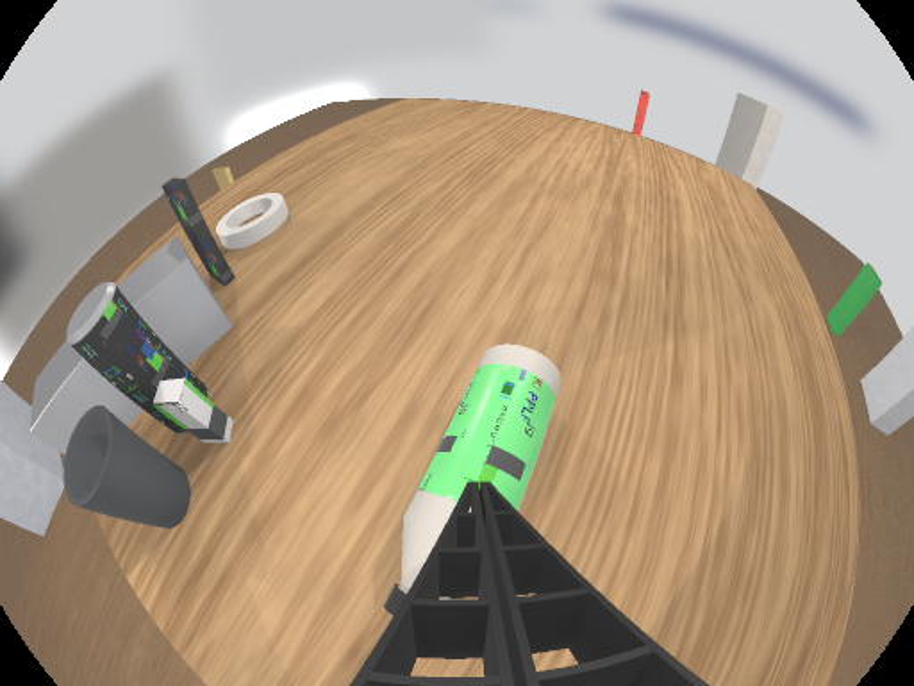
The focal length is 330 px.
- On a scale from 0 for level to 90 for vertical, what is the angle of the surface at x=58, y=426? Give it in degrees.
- 90°
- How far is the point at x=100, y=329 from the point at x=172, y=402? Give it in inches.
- 3in
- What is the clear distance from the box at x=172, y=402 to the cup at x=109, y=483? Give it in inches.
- 1in
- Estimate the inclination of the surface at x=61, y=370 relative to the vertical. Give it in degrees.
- 89°
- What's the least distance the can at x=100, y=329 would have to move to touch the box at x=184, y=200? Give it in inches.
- 5in
